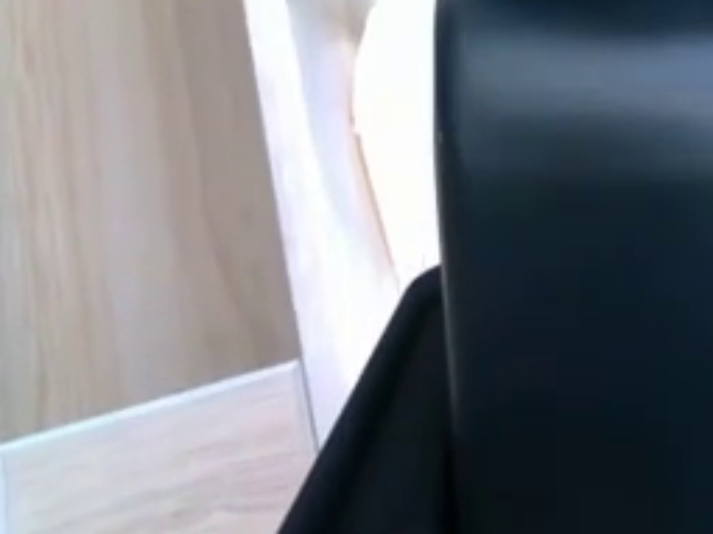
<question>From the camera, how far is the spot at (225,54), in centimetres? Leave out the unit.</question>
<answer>106.3</answer>
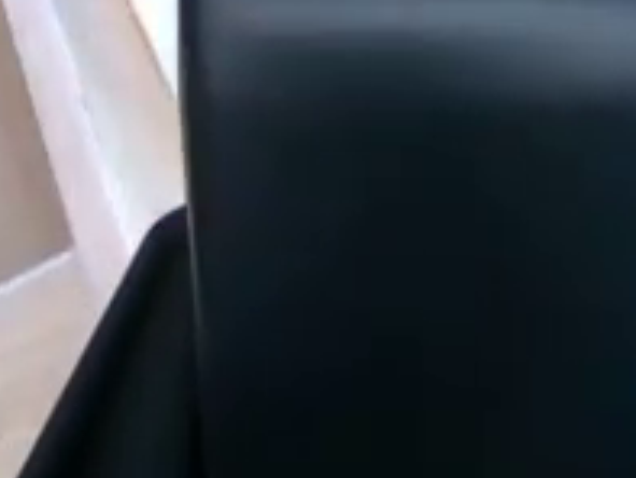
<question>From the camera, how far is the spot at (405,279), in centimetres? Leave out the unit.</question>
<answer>6.9</answer>
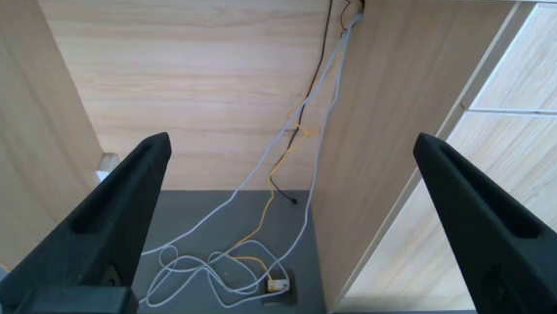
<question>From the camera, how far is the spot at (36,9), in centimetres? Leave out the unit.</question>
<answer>73.8</answer>
